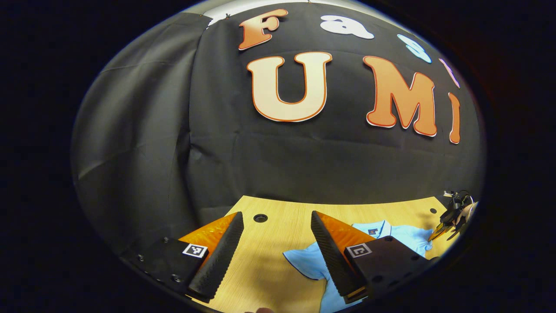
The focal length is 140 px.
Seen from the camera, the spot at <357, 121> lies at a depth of thirty-eight centimetres.
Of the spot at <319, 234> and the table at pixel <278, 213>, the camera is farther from the table at pixel <278, 213>.
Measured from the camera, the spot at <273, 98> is forty-five centimetres away.
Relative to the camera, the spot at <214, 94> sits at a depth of forty-eight centimetres.
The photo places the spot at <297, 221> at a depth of forty-eight centimetres.
